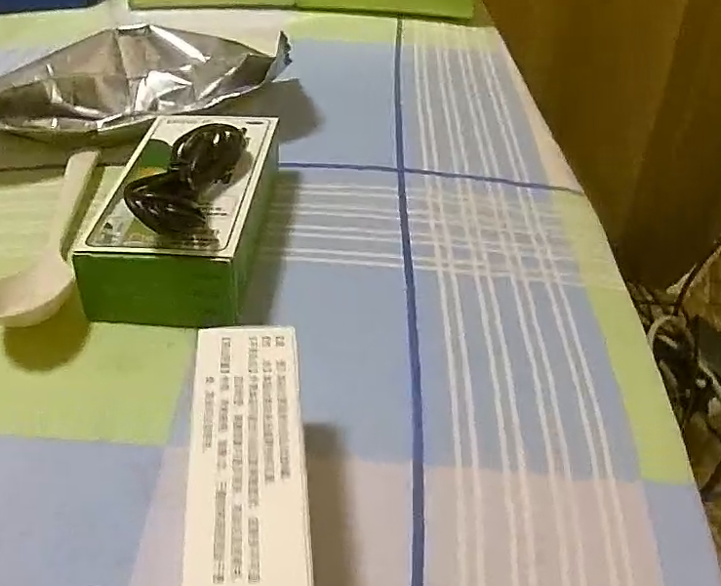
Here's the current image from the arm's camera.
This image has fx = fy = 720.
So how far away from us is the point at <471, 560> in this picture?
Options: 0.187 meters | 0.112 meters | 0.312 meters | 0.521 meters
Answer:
0.187 meters
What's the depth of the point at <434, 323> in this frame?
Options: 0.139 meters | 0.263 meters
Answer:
0.263 meters
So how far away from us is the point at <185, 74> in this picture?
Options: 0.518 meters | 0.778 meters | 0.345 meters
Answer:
0.345 meters
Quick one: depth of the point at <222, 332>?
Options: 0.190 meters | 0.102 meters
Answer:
0.190 meters
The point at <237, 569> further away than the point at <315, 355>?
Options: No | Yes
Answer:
No
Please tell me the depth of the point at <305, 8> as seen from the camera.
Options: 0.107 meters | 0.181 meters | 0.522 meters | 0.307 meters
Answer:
0.522 meters
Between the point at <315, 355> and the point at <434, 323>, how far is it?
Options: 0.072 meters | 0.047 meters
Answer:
0.047 meters
